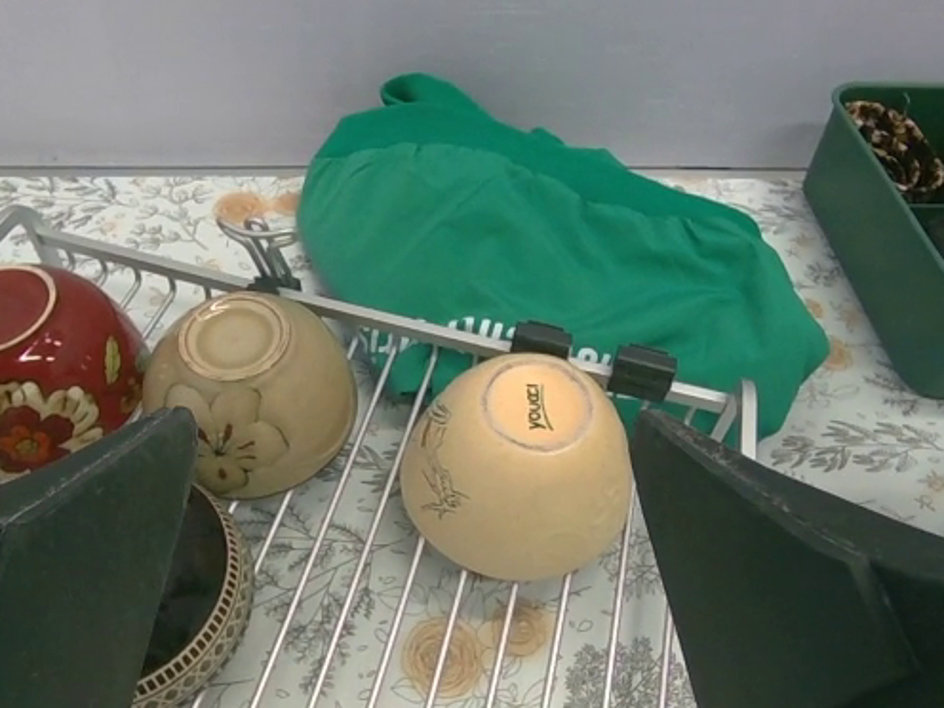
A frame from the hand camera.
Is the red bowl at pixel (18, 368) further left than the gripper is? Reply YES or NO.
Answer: YES
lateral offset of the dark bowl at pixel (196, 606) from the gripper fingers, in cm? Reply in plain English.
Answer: Should be 8.7cm left.
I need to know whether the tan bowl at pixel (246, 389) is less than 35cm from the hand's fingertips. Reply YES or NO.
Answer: YES
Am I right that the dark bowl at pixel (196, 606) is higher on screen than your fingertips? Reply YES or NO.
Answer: NO.
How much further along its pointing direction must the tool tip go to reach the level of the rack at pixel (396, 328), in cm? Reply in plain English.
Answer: Approximately 18.2cm.
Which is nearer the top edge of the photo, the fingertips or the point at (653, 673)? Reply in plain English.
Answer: The fingertips are closer to the top edge than the point at (653, 673).
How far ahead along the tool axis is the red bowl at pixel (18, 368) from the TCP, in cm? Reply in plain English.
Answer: 12.5cm or so.
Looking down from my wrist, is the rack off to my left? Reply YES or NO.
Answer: YES
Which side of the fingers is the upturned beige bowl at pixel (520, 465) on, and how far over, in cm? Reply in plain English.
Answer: Best guess: 4.3cm right.
